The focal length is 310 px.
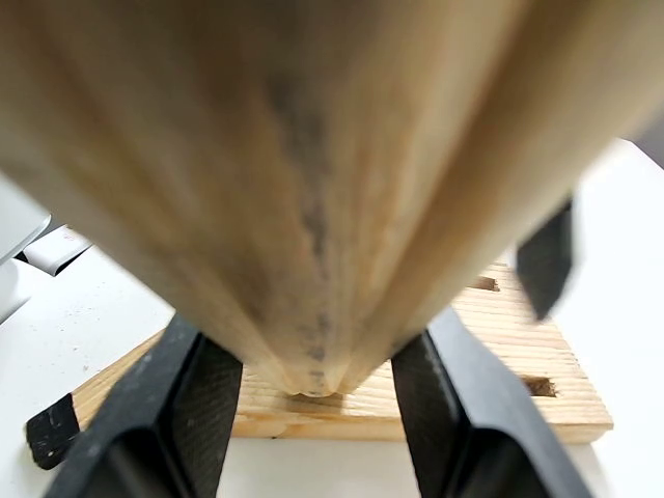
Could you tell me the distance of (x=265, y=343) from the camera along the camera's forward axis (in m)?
0.070

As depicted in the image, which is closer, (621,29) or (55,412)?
(621,29)

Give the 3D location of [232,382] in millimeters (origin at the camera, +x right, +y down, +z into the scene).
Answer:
(-23, 29, 79)

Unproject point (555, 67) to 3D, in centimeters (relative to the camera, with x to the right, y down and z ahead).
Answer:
(2.4, -2.1, 3.3)

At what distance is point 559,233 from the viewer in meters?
0.137

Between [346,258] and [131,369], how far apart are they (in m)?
0.048

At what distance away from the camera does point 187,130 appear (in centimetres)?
3.6

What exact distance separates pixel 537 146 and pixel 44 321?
0.253 metres

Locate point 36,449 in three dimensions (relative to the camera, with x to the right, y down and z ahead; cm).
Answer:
(-13.1, 8.3, 14.0)

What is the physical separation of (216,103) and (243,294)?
0.033 metres

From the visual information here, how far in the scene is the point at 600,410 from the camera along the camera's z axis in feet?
0.491

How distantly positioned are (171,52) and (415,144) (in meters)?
0.028

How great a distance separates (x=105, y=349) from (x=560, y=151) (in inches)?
8.81

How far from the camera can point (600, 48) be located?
0.032 meters

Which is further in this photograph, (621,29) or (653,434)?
(653,434)

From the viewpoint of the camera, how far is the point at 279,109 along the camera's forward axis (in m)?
0.035

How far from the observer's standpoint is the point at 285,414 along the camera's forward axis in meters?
0.131

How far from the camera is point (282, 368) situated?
82 mm

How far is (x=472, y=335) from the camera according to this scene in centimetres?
6.7

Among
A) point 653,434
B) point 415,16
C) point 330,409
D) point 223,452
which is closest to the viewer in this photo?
point 415,16

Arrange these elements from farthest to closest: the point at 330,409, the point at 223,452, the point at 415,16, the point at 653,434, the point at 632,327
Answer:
the point at 632,327 → the point at 653,434 → the point at 330,409 → the point at 223,452 → the point at 415,16
